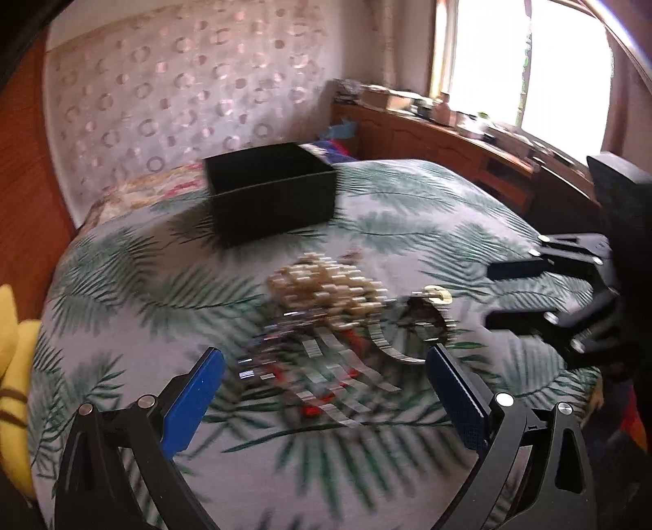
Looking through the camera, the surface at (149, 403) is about 0.2 ft away.
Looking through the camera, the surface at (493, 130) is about 3.7 ft away.
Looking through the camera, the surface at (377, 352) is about 0.5 ft away.
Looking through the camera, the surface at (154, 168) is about 4.9 ft away.
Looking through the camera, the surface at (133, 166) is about 4.5 ft away.
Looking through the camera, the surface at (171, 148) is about 4.9 ft away.
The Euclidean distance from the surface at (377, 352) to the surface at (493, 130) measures 5.7 ft.
